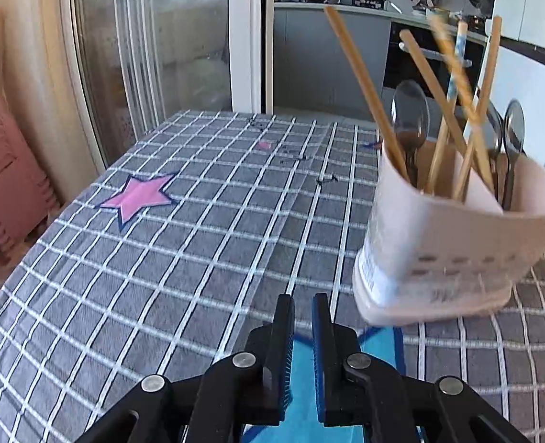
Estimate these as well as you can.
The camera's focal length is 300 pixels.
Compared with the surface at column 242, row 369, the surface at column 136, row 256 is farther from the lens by 20.9 centimetres.
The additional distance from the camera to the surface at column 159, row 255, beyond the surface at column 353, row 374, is 21.5 centimetres.
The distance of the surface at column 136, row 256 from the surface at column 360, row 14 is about 183.7 centimetres.
